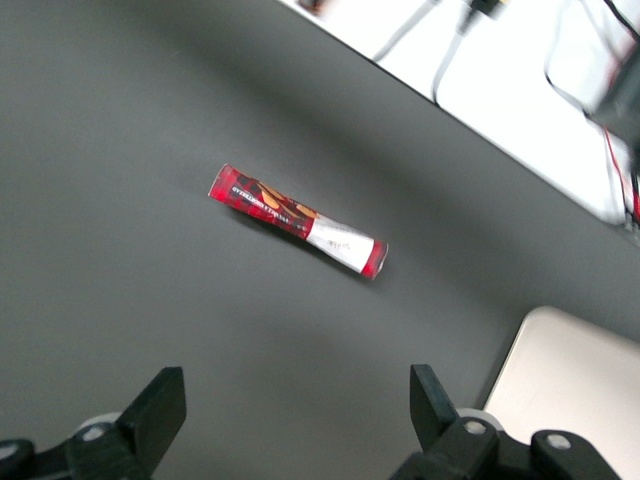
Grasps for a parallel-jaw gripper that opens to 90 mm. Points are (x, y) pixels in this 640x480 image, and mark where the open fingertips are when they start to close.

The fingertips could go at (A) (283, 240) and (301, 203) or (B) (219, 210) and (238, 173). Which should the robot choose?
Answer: A

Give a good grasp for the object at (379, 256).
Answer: [[290, 242], [307, 207]]

